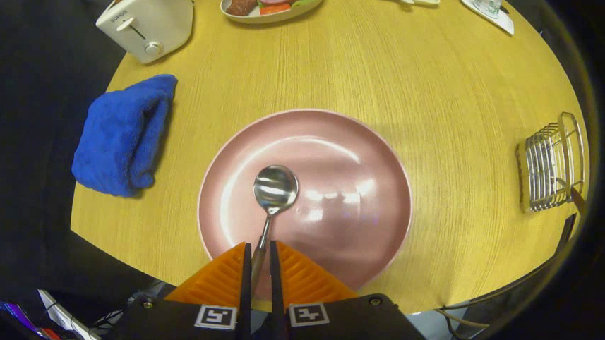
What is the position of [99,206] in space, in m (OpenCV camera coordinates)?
(-0.321, 0.077, 0.263)

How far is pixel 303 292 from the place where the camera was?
9.1 cm

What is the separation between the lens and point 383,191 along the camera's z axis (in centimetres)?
20.8

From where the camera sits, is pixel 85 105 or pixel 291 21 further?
pixel 85 105

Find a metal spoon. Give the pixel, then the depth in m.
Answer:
[274,192], 0.220 m

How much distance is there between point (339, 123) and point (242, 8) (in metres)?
0.313

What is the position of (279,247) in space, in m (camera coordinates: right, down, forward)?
(-0.013, 0.055, 0.136)

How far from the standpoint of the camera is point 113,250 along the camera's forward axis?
23.9 centimetres

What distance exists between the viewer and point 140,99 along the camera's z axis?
22.0 cm

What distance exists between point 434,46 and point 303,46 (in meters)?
0.202

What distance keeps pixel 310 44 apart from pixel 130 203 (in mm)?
363

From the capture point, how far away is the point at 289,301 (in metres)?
0.084

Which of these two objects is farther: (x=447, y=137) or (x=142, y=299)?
(x=447, y=137)

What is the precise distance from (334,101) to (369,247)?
0.179 m

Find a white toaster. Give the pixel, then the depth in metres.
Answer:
(147, 17), 0.216 metres

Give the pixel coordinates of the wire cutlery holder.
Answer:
(553, 164)

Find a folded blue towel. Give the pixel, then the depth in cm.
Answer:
[124,135], 21.1 cm

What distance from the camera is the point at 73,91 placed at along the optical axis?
1.188 ft

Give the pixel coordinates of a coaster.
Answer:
(500, 22)

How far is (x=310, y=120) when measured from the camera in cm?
22.4

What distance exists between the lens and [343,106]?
0.246 meters

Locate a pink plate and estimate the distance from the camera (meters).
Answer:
(354, 139), 0.218 meters

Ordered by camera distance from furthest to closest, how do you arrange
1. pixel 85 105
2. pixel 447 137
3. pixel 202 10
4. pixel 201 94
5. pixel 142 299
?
pixel 85 105 → pixel 202 10 → pixel 201 94 → pixel 447 137 → pixel 142 299
